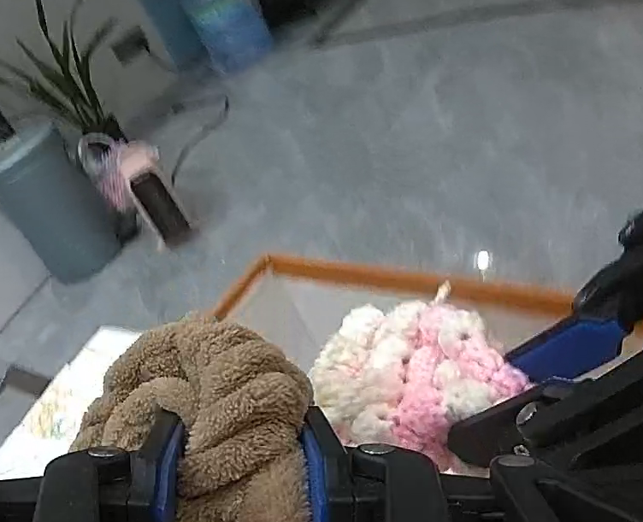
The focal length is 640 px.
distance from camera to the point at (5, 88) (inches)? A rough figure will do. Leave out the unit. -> 71
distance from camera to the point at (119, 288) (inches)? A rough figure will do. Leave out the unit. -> 59
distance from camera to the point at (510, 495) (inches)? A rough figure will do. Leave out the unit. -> 3
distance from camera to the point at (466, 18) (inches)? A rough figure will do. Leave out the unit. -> 74
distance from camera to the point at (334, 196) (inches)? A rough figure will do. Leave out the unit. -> 55
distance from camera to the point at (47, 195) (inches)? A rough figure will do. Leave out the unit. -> 58
